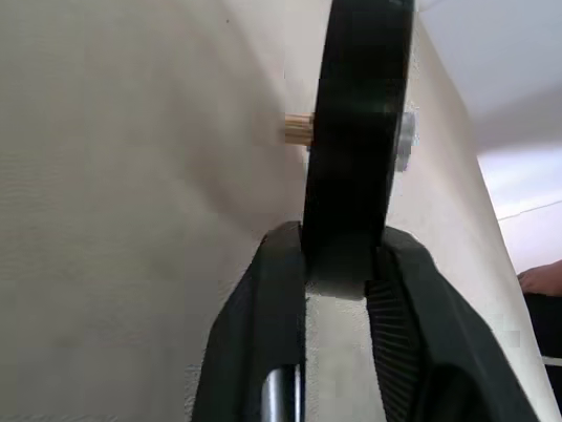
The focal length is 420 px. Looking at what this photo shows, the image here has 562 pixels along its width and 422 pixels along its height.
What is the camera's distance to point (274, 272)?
0.07 metres

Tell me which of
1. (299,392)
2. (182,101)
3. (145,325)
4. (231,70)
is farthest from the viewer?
(231,70)

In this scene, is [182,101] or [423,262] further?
[182,101]

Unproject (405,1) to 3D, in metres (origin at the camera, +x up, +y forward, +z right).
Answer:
(0.040, 0.077, 0.024)

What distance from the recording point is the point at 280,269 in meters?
0.07

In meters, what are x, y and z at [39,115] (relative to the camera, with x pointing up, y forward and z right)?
(0.018, 0.078, -0.046)

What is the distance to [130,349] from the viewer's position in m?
0.08

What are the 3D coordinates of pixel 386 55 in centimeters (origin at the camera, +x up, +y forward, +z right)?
(2.8, 7.4, 1.9)

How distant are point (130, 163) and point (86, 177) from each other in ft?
0.04

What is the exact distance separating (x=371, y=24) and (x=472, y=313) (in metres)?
0.05

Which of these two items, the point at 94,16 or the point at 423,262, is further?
the point at 94,16

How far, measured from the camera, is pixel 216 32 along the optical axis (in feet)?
0.45

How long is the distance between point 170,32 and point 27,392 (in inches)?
3.73

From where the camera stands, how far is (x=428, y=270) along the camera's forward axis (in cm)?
7.3

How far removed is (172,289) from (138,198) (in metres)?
0.02

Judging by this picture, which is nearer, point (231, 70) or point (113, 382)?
point (113, 382)

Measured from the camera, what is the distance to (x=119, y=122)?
0.300ft

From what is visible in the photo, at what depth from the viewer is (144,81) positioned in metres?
0.10

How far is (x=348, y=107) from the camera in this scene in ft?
0.24

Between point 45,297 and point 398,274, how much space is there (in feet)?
0.20

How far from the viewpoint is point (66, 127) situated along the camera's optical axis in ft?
0.27

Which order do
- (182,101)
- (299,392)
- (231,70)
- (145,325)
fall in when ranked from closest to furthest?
(299,392) → (145,325) → (182,101) → (231,70)

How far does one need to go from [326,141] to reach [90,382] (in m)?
0.06
